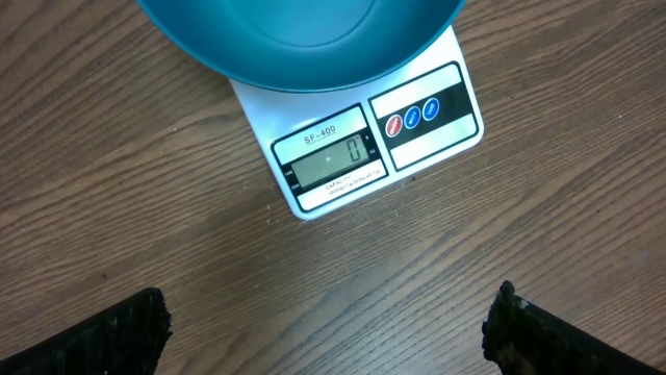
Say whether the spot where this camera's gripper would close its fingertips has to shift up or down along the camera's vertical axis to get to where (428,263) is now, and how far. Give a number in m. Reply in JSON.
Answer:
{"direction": "down", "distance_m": 0.025}

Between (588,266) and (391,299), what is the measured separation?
0.17 metres

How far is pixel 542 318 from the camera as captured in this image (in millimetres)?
76

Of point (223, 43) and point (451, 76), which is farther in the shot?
point (451, 76)

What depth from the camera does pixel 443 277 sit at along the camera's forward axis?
0.27 m

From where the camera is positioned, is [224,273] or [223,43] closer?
[223,43]

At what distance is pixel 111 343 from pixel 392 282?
0.22 metres

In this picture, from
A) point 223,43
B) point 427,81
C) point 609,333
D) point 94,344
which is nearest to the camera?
point 94,344

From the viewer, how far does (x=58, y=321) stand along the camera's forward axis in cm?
25.0

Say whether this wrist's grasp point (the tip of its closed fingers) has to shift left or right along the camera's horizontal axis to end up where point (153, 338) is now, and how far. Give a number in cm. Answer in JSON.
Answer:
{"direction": "left", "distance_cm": 4.7}

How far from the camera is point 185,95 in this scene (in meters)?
0.24

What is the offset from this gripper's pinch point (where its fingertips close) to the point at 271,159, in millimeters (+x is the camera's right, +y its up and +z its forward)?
(-42, 53, 135)

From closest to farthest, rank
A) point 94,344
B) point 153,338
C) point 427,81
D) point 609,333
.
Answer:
1. point 94,344
2. point 153,338
3. point 427,81
4. point 609,333

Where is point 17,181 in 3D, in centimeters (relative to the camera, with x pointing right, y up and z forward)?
(-22.5, 0.5, 23.7)

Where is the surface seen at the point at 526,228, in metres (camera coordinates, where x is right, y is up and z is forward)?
(0.154, -0.032, 0.271)

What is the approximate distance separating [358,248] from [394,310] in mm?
60

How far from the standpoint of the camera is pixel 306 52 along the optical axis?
20.5cm

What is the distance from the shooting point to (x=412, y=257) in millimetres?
266

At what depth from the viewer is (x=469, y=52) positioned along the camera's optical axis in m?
0.25

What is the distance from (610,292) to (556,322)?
28.6cm

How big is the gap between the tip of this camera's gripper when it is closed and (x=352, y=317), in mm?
186

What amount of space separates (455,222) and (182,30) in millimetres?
222

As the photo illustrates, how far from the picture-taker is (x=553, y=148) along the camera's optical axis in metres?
0.27

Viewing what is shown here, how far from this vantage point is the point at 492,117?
259 millimetres

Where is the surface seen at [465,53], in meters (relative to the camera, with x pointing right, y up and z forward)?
(0.098, 0.101, 0.252)

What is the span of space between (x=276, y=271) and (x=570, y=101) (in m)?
0.27

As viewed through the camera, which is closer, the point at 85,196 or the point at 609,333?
the point at 85,196
